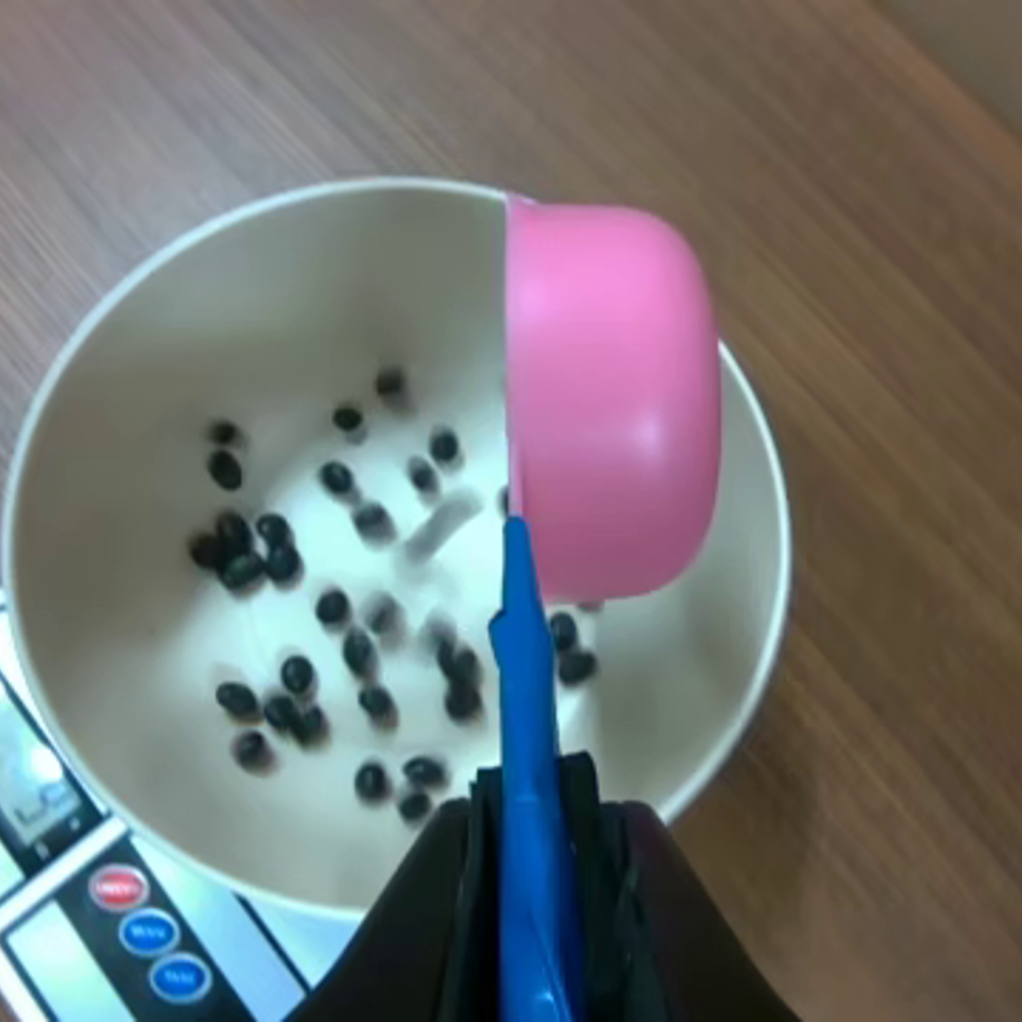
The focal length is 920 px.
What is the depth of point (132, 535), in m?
0.226
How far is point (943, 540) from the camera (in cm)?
32.7
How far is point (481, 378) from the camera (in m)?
0.263
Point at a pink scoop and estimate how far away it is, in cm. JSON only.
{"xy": [611, 330], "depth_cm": 14.0}
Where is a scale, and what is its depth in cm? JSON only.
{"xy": [109, 938], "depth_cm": 23.9}
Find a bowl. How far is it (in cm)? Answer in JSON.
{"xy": [336, 285], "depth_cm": 24.0}
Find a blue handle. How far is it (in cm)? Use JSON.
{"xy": [537, 898], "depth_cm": 7.7}
